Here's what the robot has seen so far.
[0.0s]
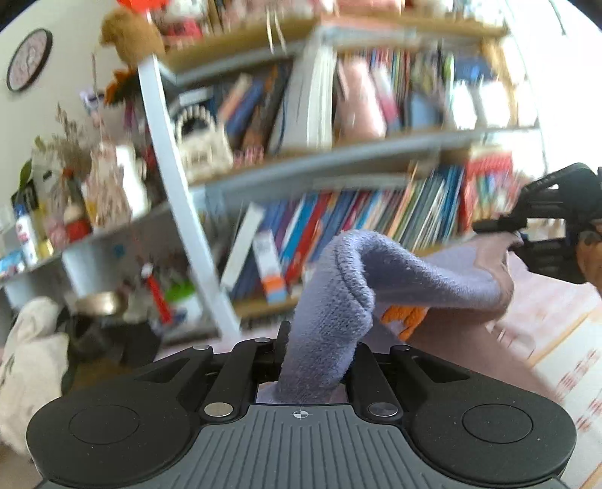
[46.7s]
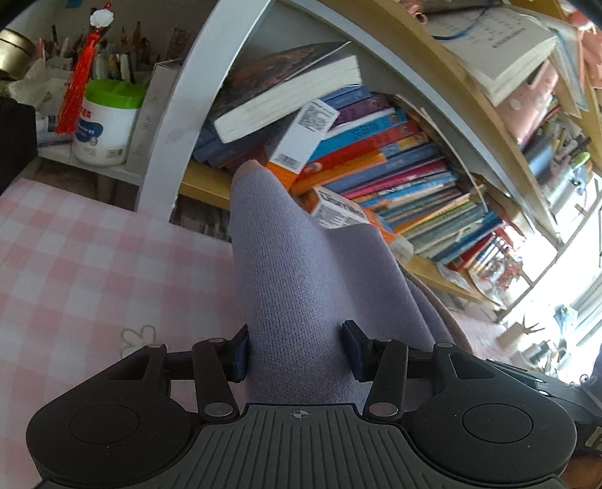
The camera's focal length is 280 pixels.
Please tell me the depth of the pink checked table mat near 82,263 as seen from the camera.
18.4 centimeters

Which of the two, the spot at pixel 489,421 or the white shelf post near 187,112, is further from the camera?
The white shelf post near 187,112

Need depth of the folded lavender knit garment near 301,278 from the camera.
13.4 centimeters

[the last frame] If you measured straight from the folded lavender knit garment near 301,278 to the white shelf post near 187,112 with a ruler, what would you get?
19.3 centimeters

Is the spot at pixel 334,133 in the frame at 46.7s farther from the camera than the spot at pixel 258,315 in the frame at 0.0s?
Nope

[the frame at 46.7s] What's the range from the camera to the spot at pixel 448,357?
8.2 centimeters

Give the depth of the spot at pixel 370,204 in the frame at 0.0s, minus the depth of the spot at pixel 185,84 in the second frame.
40.7 centimeters

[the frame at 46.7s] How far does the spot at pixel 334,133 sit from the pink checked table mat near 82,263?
32.7 centimeters

